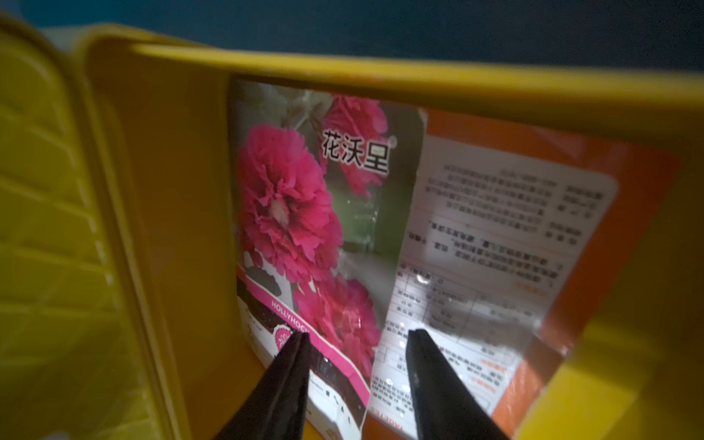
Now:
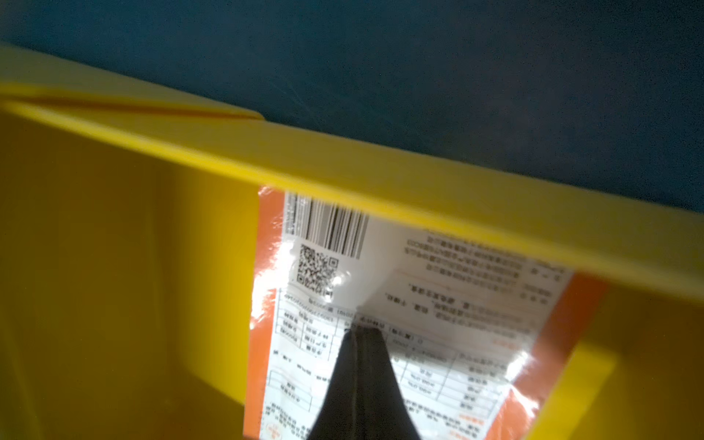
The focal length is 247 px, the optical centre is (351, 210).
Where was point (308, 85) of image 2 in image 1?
[341, 42]
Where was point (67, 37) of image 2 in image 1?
hidden
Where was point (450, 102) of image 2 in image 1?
[477, 26]
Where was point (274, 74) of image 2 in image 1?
[312, 40]
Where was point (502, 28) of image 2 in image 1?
out of view
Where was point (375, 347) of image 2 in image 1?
moved
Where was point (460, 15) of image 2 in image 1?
out of view
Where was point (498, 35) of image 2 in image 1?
out of view
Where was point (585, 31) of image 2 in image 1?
out of view
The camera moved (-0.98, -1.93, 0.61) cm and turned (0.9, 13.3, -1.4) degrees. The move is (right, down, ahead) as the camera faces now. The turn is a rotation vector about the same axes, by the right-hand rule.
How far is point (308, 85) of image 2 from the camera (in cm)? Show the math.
Same point in image 1: (341, 42)
Lens distortion: small, but non-square pixels can throw off triangulation
Depth ≈ 9.3 cm
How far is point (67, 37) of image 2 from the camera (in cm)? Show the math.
Same point in image 1: hidden, so can't triangulate
Depth ≈ 12.9 cm
